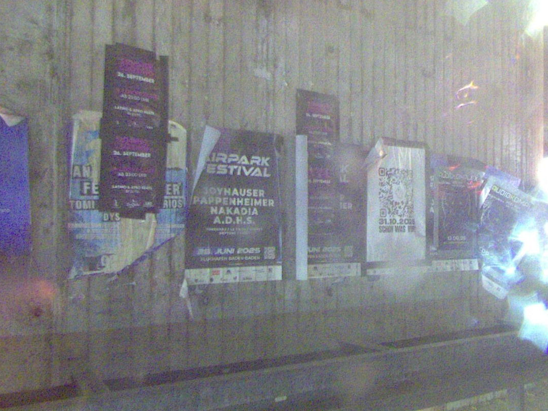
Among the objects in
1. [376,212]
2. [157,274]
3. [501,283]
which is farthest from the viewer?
[501,283]

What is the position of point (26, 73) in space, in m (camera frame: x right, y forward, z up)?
(-1.14, 2.40, 0.58)

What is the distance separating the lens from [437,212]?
3.70 m

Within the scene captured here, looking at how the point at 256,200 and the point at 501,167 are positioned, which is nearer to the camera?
the point at 256,200

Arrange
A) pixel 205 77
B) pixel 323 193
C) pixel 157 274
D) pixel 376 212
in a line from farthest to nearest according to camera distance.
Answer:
pixel 376 212, pixel 323 193, pixel 205 77, pixel 157 274

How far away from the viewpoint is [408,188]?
3567 millimetres

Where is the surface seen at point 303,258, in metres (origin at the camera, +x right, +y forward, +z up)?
(0.17, 2.98, -0.30)

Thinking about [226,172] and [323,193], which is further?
[323,193]

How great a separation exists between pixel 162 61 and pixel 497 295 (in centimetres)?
293

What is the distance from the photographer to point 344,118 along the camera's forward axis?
10.7 feet

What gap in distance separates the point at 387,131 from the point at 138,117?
67.7 inches

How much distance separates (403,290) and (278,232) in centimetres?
109

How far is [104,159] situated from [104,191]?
6.0 inches

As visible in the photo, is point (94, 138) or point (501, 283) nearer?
point (94, 138)

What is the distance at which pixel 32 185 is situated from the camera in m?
2.41

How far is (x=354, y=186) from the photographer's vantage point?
331 cm

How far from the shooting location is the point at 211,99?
2.81 meters

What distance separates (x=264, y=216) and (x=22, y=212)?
1240 millimetres

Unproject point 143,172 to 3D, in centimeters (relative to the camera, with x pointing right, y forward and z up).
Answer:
(-66, 262, 16)

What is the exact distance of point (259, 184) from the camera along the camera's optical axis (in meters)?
2.93

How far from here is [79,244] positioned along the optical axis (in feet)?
8.08

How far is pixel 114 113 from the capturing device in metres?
2.55

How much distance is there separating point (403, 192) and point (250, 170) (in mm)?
1194
